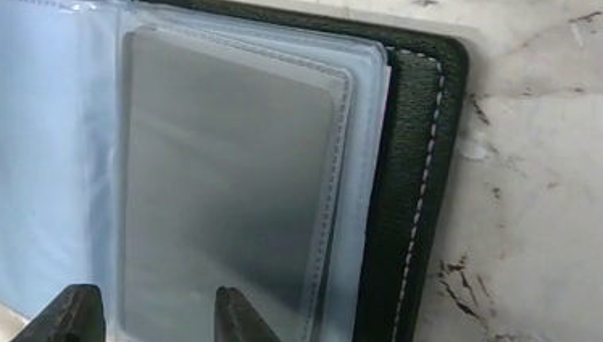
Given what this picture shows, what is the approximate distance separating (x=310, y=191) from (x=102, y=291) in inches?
3.00

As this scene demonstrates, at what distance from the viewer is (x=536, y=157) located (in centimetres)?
12.9

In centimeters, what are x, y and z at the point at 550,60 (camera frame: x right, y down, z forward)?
(4.0, -1.8, 12.3)

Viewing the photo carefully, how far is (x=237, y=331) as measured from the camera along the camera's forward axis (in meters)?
0.11

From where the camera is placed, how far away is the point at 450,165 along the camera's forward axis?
0.450 ft

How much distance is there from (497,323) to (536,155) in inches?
1.38

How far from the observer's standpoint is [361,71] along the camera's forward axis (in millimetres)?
136

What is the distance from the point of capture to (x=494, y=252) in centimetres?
13.8

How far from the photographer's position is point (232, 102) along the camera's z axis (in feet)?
0.49

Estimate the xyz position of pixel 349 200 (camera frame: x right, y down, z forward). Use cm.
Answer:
(0.9, 0.6, 14.5)

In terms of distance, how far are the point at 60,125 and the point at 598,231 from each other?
124mm

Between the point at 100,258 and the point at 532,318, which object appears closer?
the point at 532,318

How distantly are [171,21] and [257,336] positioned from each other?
0.08 meters

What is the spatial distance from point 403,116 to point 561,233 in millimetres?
34

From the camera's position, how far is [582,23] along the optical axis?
4.70 inches

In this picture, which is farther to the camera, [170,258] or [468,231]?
[170,258]

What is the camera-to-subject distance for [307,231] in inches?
5.93

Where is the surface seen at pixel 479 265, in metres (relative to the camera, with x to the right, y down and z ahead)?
(0.033, 0.018, 0.141)

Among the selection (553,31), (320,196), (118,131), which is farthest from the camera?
(118,131)

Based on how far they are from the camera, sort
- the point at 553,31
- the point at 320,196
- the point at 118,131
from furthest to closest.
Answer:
the point at 118,131
the point at 320,196
the point at 553,31

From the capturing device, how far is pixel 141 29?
158 millimetres

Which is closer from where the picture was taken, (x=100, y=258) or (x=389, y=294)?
(x=389, y=294)
